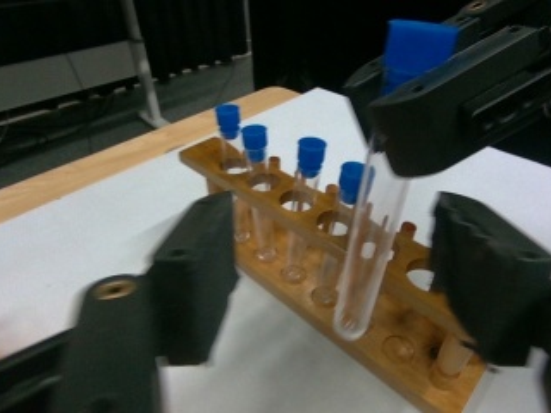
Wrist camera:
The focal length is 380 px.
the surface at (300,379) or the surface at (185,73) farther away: the surface at (185,73)
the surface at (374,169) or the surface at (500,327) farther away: the surface at (374,169)
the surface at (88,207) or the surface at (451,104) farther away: the surface at (88,207)
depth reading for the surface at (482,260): 76 millimetres
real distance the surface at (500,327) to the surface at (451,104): 50 millimetres
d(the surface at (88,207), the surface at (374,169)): 343 millimetres
